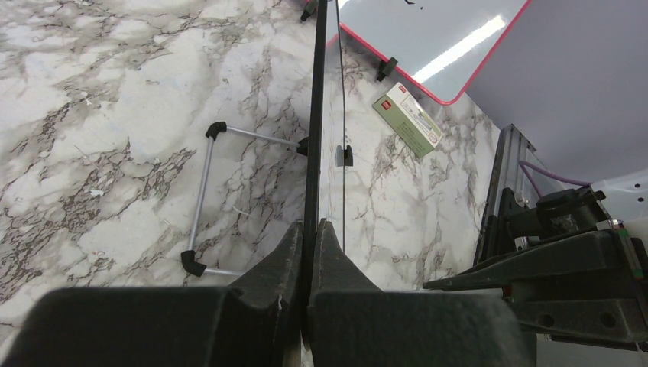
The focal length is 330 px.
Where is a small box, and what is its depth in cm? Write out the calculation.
Location: (399, 108)
Edges: (386, 94), (434, 147)
Apparent size = sqrt((434 - 386)^2 + (147 - 94)^2) = 72 px
Real size: about 10.6 cm
Depth = focal length * real size / apparent size = 330 * 10.6 / 72 = 48.6 cm
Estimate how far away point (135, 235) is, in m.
0.265
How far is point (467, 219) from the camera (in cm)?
52.6
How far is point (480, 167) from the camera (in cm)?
61.4
